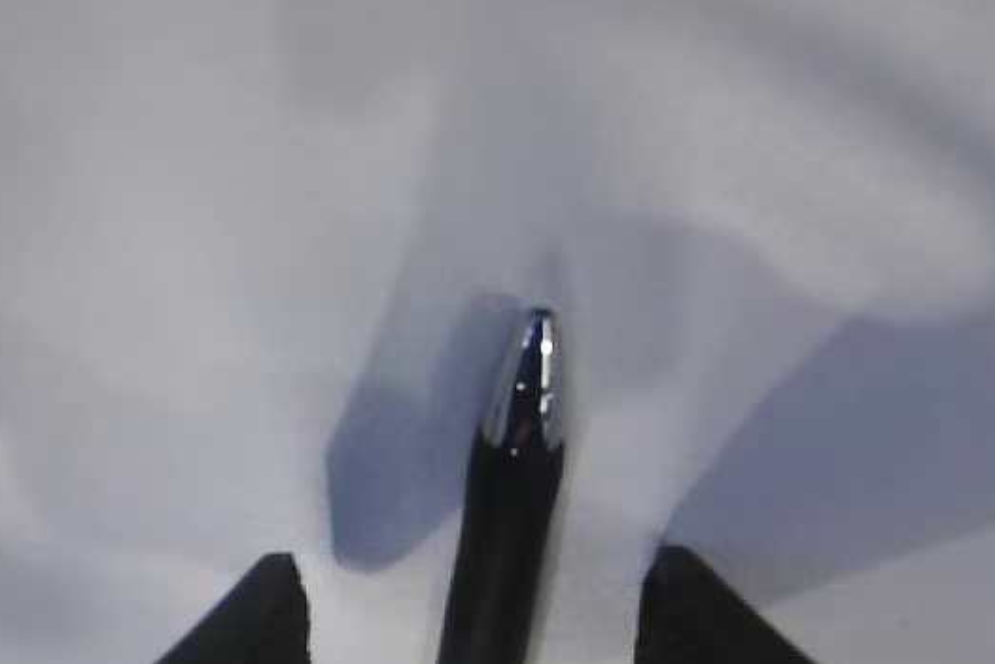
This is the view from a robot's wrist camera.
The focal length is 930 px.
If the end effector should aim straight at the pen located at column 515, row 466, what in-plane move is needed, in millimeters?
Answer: Right: 6 mm, then up: 19 mm.
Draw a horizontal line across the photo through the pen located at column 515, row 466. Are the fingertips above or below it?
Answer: Below.
